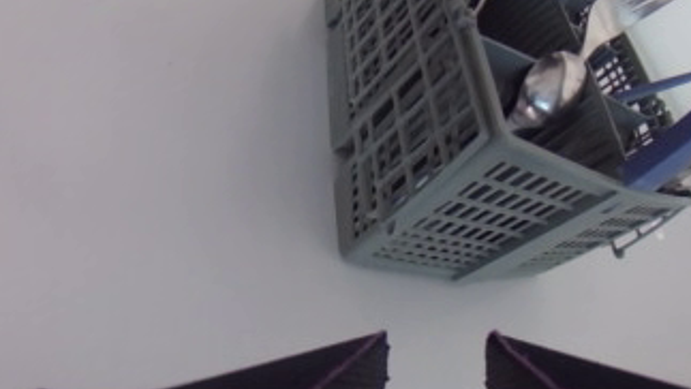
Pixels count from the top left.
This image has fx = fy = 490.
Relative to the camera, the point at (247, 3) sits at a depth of 29 cm.
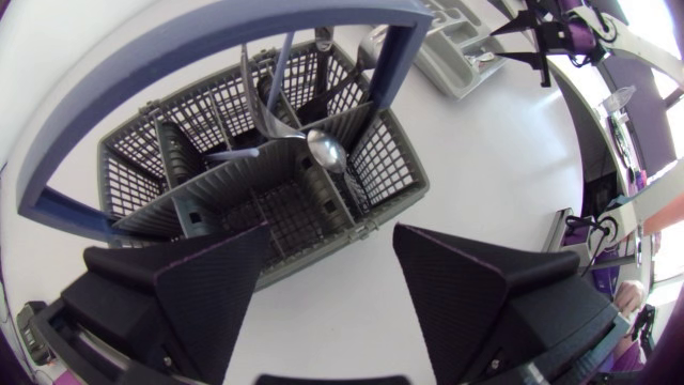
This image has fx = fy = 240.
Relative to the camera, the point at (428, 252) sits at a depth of 8 cm.
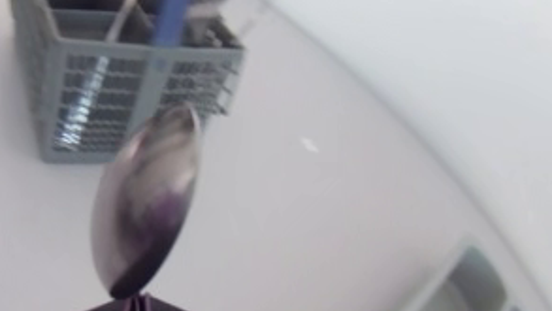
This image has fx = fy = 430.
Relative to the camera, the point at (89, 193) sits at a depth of 31 cm.
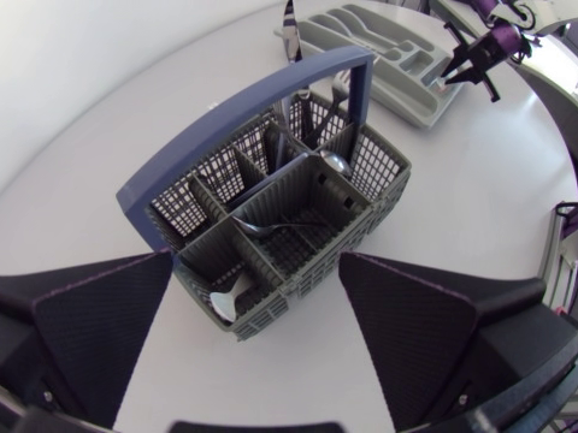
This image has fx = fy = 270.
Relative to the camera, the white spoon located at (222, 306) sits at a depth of 19 cm.
